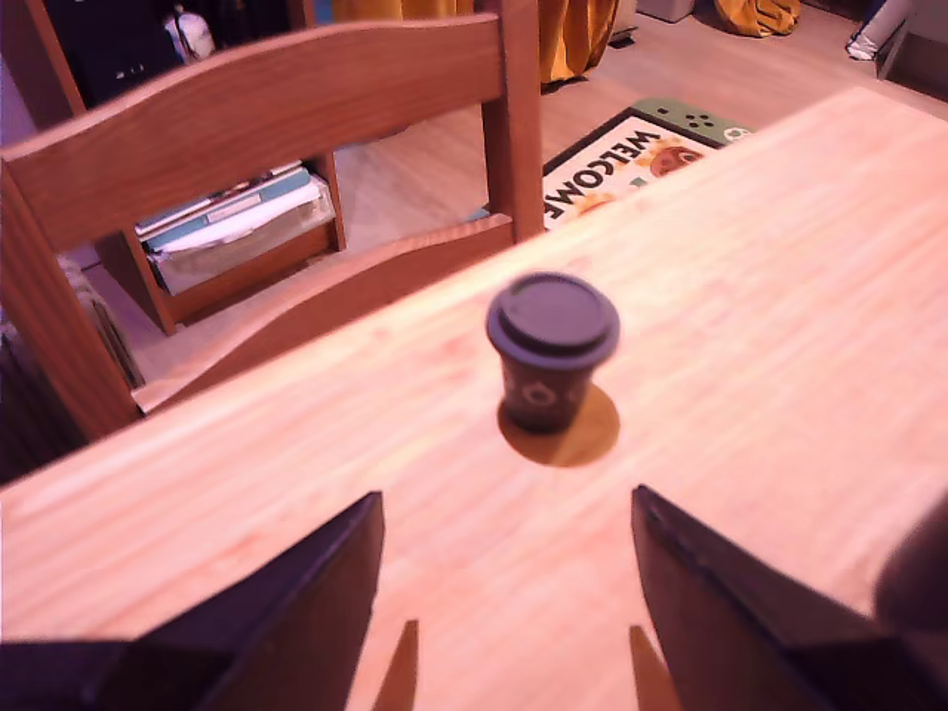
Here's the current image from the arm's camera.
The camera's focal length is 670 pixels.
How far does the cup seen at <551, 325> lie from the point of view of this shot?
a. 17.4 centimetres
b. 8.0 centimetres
a
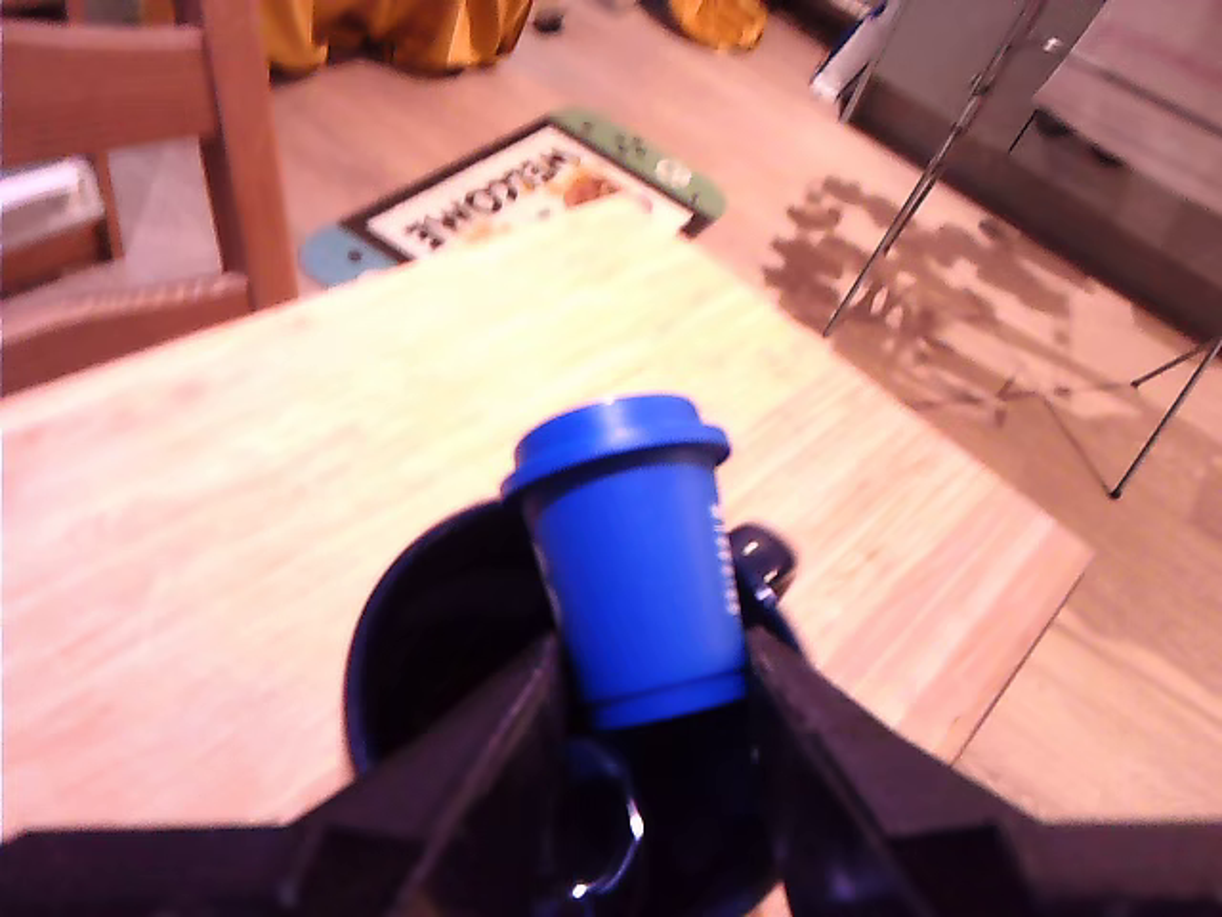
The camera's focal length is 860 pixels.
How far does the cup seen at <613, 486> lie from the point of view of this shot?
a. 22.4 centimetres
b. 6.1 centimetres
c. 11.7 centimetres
c
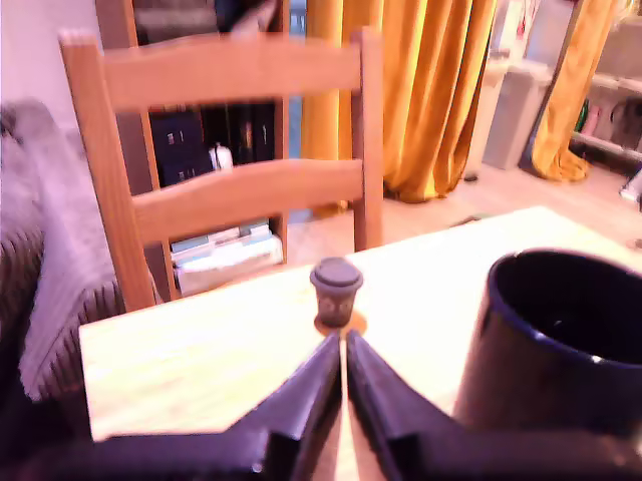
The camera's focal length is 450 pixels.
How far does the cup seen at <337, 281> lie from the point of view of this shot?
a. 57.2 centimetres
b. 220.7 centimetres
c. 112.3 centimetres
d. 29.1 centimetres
d
